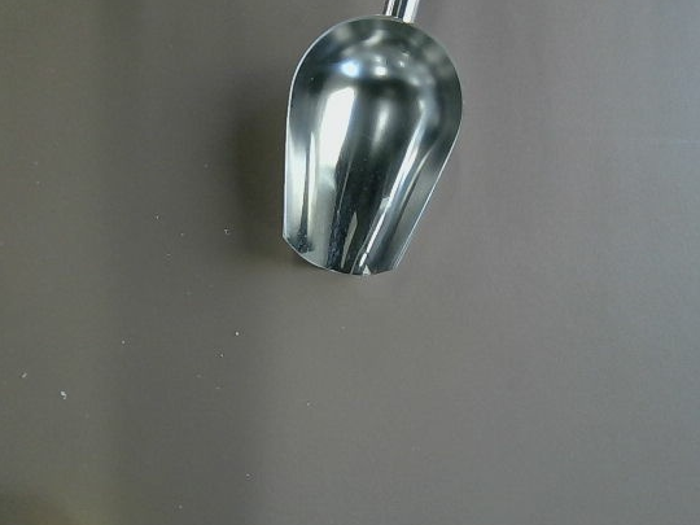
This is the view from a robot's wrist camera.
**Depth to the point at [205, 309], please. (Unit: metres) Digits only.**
0.370

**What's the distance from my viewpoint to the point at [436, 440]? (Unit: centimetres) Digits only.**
36.5

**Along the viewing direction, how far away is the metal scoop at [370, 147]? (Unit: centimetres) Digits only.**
34.2

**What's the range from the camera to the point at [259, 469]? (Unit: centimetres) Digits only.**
37.0

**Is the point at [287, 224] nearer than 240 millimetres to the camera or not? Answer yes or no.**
No.

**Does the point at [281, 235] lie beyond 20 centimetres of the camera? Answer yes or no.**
Yes.

